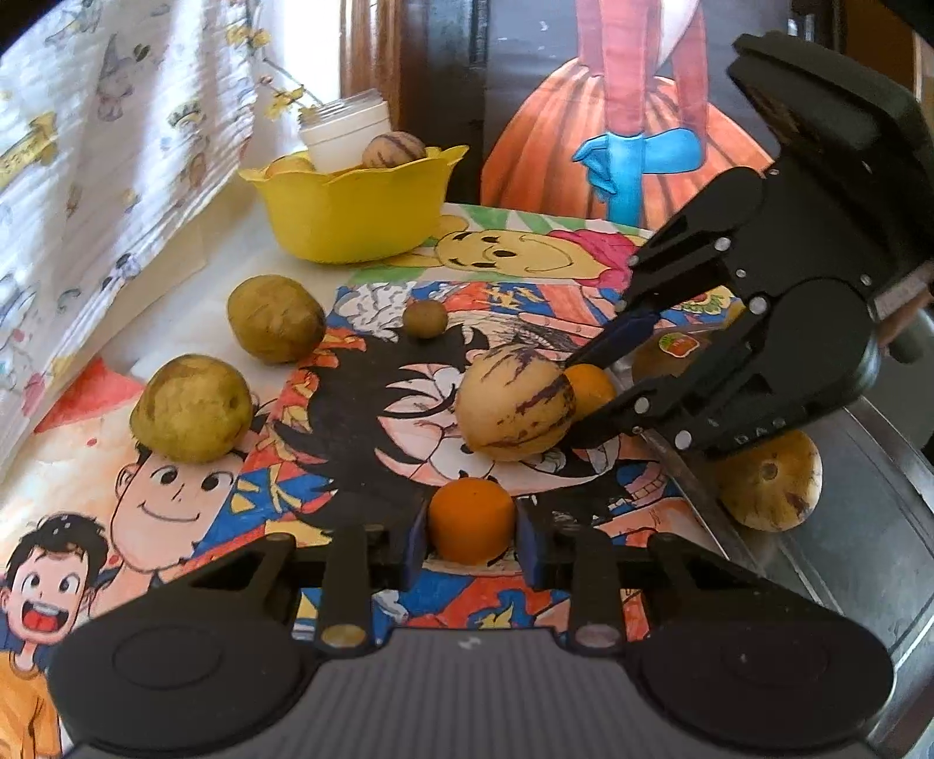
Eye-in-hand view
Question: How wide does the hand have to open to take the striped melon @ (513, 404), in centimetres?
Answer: Something like 5.0 cm.

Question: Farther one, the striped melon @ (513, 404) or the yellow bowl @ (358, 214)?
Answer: The yellow bowl lies farther out.

